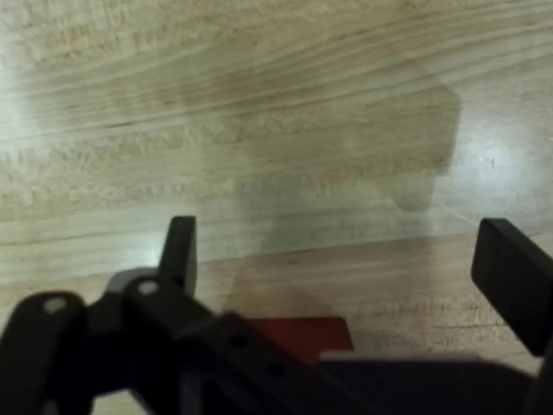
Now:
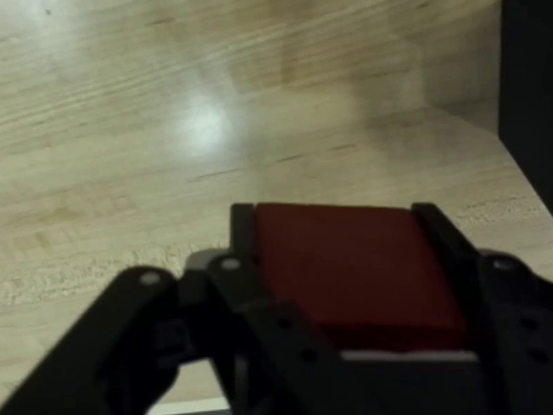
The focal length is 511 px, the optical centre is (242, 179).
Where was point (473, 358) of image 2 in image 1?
on the gripper
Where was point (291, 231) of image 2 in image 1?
moved
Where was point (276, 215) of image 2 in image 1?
moved
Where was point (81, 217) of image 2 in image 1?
out of view
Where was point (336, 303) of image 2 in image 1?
moved
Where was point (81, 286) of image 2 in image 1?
out of view
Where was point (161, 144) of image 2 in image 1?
out of view
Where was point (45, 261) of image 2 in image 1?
out of view
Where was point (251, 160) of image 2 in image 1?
out of view
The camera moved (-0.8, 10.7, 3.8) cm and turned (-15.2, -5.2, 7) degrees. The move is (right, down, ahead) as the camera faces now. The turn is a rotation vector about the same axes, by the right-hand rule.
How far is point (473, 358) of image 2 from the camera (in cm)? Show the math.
Same point in image 1: it moves with the camera, so can't triangulate
Estimated depth: about 9.6 cm
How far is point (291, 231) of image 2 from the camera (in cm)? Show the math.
Same point in image 1: it moved, so can't triangulate
Estimated depth: about 14.9 cm
